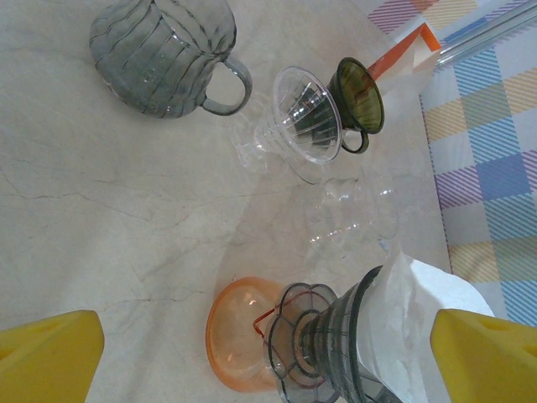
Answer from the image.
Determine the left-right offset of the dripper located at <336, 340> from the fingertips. Right by 4.3 centimetres.
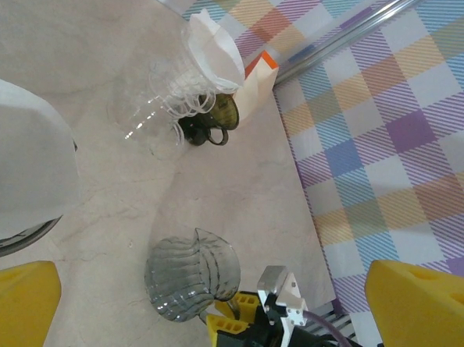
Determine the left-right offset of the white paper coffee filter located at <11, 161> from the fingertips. Left by 12.8 centimetres.
